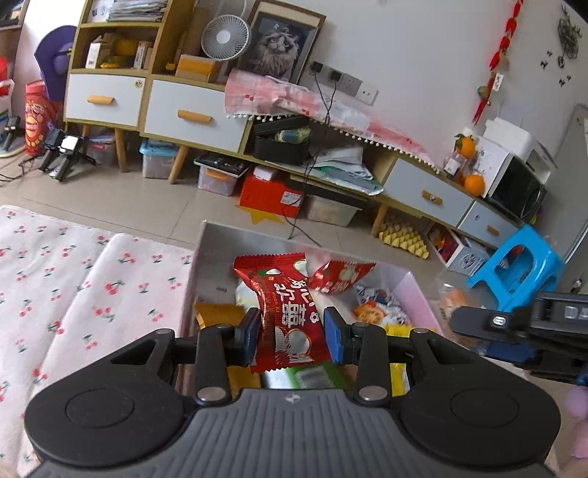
Query: Were this image turned on its side clockwise, would the blue plastic stool near (515,268) be shown above or below the small white fan near (225,38)?
Result: below
Query: Camera's view: is rightward or leftward the way to push the blue plastic stool near (515,268) so it ends up touching the small white fan near (225,38)?
Result: leftward
